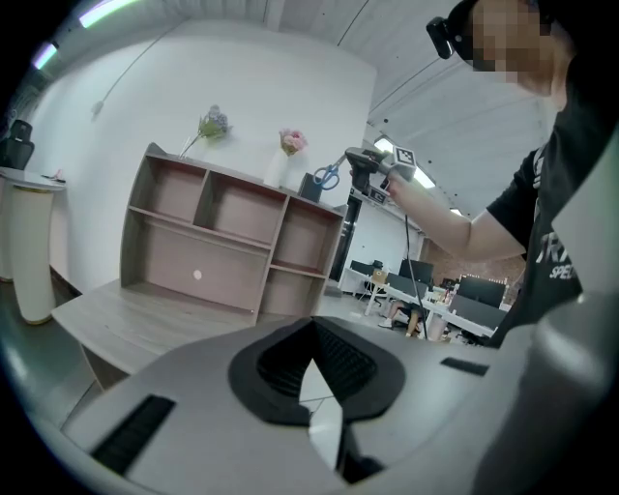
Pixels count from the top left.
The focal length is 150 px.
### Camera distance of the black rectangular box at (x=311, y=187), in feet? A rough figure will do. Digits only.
2

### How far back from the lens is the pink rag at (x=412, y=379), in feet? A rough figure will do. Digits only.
not found

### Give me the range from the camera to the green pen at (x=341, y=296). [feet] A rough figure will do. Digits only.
green pen not visible

